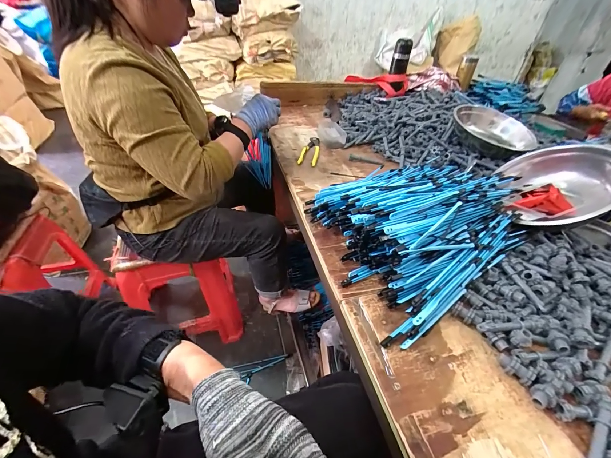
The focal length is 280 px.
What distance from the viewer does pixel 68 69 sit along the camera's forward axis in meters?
0.496

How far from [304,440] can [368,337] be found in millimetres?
200

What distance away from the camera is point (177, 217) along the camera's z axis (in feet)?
2.457

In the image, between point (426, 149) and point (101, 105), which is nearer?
point (101, 105)

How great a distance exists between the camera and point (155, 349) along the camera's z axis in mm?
274

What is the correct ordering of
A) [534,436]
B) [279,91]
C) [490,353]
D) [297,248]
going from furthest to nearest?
[297,248] > [279,91] > [490,353] > [534,436]

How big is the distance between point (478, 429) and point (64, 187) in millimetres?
1809

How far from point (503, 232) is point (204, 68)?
219.3 cm

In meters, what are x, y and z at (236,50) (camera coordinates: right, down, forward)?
(-0.506, -1.305, 2.049)

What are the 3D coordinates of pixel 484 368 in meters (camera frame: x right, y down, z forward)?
(0.231, 0.180, 0.363)

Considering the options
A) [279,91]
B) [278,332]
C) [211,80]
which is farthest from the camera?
[211,80]

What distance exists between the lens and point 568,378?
1.111ft

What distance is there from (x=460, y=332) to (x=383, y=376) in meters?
0.140

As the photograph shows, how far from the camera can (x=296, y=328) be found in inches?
44.71

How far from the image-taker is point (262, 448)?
20.0 cm

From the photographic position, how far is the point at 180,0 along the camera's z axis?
53.6 cm

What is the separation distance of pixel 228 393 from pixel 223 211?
0.633 meters

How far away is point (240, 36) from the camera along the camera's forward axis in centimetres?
194.8

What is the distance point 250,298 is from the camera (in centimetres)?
134.0

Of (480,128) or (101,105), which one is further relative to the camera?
(480,128)

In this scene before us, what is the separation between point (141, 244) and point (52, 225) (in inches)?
23.80

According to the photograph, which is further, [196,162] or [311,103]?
[311,103]

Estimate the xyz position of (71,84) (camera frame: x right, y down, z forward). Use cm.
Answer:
(-42.1, -26.0, 50.3)
